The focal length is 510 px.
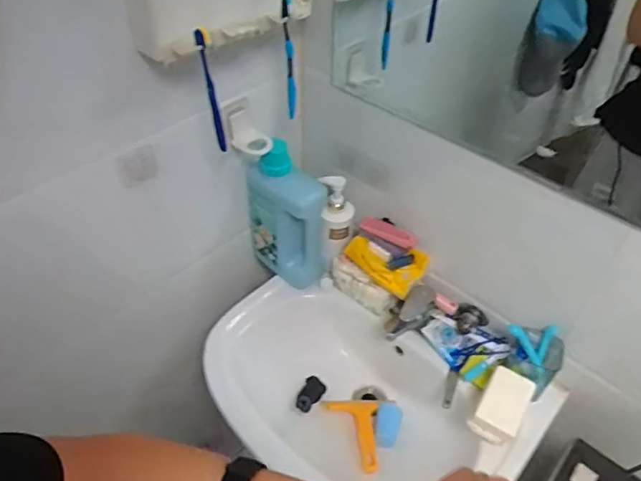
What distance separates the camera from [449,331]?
962 mm

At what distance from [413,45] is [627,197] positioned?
706 millimetres

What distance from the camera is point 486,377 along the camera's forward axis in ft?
2.90

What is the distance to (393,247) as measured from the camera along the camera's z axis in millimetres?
979

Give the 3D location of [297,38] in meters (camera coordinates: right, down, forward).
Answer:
(-0.036, -0.326, 0.832)

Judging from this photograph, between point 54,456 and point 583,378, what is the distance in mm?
794

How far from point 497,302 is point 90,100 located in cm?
78.5

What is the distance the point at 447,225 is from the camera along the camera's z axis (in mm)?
939

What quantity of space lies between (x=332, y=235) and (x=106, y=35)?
52.5 cm

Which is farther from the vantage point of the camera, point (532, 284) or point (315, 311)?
point (315, 311)

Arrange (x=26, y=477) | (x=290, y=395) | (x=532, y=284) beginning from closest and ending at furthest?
(x=26, y=477)
(x=532, y=284)
(x=290, y=395)

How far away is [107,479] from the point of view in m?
0.38

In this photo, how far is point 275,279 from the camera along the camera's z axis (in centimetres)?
107.3

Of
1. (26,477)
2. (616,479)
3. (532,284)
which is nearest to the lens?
(26,477)

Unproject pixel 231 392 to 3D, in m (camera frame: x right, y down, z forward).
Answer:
(-0.165, 0.281, 0.949)

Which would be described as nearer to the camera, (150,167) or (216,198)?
(150,167)

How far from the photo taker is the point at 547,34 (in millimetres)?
1588

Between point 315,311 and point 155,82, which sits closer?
point 155,82

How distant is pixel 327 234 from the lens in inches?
40.08

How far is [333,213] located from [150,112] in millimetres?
375

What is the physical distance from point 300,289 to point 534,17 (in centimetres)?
116.6

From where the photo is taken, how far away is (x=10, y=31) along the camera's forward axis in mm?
700

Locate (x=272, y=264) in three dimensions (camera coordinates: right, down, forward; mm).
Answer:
(-100, 50, 1077)
